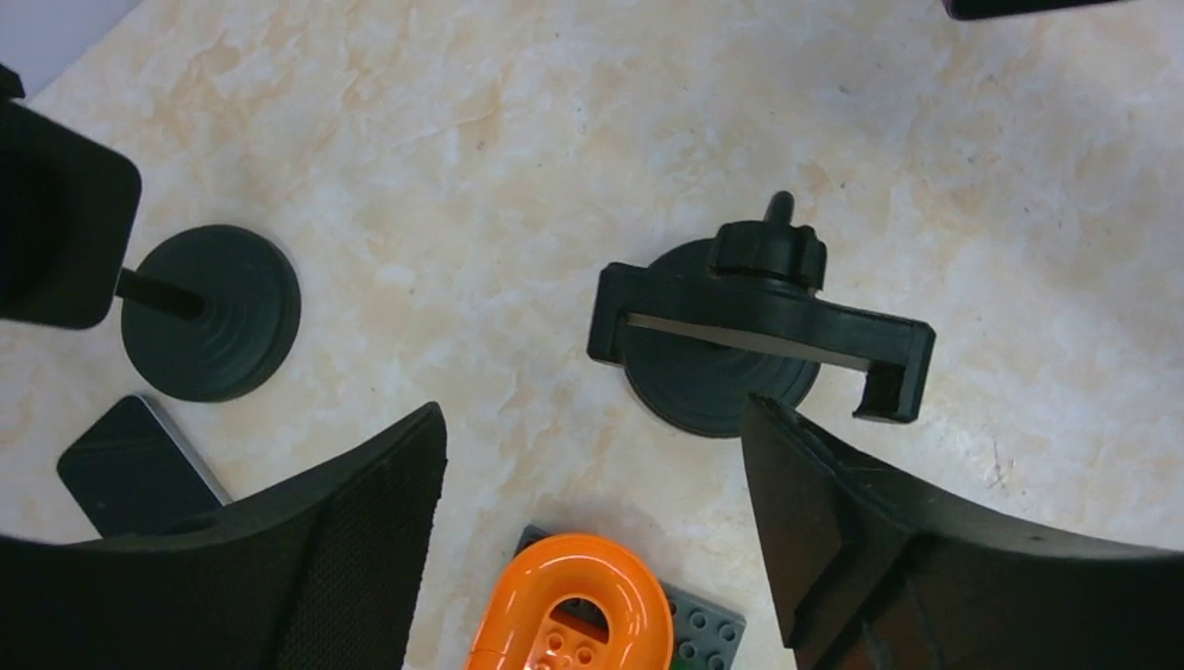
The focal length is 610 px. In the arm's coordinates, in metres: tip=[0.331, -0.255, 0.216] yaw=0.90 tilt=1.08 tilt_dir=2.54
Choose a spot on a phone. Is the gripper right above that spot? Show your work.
Phone: pixel (141, 485)
Spot straight below the gripper: (647, 440)
Error right in the picture ≈ -0.304 m
Error up in the picture ≈ -0.027 m
Picture right, in the arm's axes = (cos(yaw), sin(yaw)) = (cos(0.90), sin(0.90)) = (0.622, 0.783)
Picture up, in the arm's axes = (-sin(yaw), cos(yaw)) = (-0.783, 0.622)
Move = error right × picture right + error up × picture up = -0.304 × (0.622, 0.783) + (-0.027) × (-0.783, 0.622) = (-0.168, -0.255) m
New position = tip + move = (0.331, -0.255) + (-0.168, -0.255) = (0.163, -0.510) m
Length of the move = √((-0.168)² + (-0.255)²) = 0.305 m
Lined up (within 0.02 m)? 0.305 ≥ 0.02, so no
